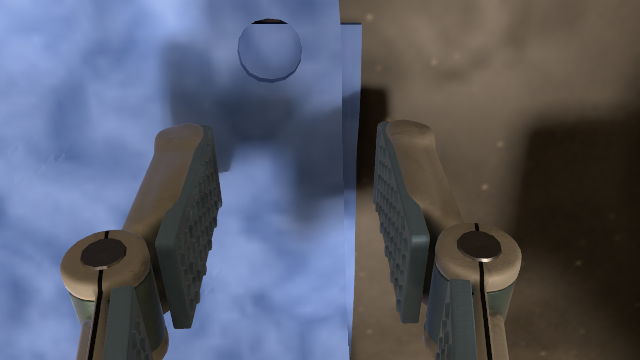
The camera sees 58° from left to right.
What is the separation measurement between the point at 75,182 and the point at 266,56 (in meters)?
0.07

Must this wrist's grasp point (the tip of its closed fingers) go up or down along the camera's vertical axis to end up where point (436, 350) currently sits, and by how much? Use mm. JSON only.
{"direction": "down", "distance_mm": 29}

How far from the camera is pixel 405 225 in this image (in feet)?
0.36

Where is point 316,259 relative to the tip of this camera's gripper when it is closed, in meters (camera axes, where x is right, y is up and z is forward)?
(0.005, -0.020, 0.036)

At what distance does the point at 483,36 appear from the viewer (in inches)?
6.16

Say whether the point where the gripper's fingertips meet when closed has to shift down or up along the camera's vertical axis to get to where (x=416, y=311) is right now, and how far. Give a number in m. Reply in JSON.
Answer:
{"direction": "down", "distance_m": 0.023}

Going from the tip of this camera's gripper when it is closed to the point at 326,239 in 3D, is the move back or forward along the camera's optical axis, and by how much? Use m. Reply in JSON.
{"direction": "forward", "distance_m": 0.034}

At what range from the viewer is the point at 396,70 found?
160 mm

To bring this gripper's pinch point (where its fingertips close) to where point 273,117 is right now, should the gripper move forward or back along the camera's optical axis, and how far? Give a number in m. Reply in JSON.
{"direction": "forward", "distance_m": 0.021}

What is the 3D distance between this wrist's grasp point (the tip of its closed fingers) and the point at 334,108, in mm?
32

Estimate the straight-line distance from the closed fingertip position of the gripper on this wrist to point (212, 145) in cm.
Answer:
2.4

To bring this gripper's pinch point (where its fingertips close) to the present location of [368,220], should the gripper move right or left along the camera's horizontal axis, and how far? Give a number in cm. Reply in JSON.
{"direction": "right", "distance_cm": 2.1}

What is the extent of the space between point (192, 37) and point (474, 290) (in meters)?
0.10

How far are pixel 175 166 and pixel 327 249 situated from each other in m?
0.06

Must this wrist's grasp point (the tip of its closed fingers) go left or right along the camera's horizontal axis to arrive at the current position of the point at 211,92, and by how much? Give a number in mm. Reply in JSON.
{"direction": "left", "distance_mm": 23}

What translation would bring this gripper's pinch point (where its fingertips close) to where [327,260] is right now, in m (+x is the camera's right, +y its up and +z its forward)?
(0.008, -0.020, 0.037)

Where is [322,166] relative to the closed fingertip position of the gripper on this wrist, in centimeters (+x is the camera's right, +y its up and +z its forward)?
(0.6, 0.8, 2.6)

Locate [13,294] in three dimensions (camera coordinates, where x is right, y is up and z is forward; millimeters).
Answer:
(-94, -35, 176)

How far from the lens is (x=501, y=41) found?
0.516 feet

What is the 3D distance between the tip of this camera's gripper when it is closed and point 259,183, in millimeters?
31
